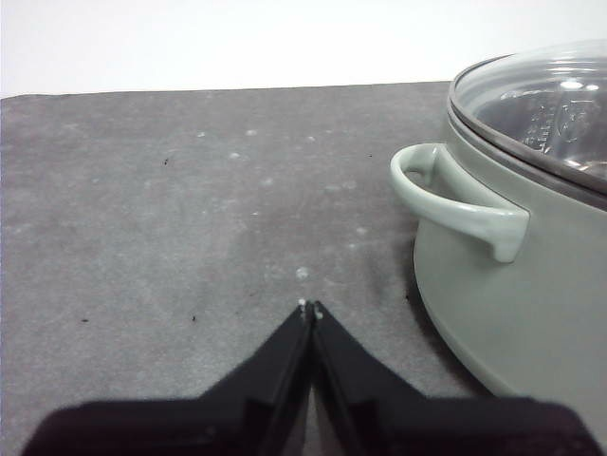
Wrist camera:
**How far back from the lens is the point at (308, 56) in mm? Reply in plain English.**
Somewhere near 696 millimetres.

**Tell me how far it is between the point at (308, 56) and the point at (207, 128). (in mm) Reply in plain English.**
About 233 millimetres, straight-line.

**What is the depth value of the point at (155, 270) in mm? Reply in plain English.**
Close to 332 millimetres.

**I need to know which is nearer the camera, the point at (213, 141) or the point at (372, 342). Reply in plain English.**
The point at (372, 342) sits closer.

**For this image, determine the depth of the point at (39, 394). (in mm) Reply in plain English.**
The depth is 244 millimetres.

**Is the point at (207, 128) at a shallower depth than the point at (165, 166)? True or false?**
False.

**Tell me the distance between the point at (155, 270) and the point at (213, 141). (in mm) Reply in plain English.**
approx 250 millimetres

**Work out how far the point at (372, 342) is from the point at (165, 166). (in mm) Reply in plain English.**
The distance is about 321 millimetres.

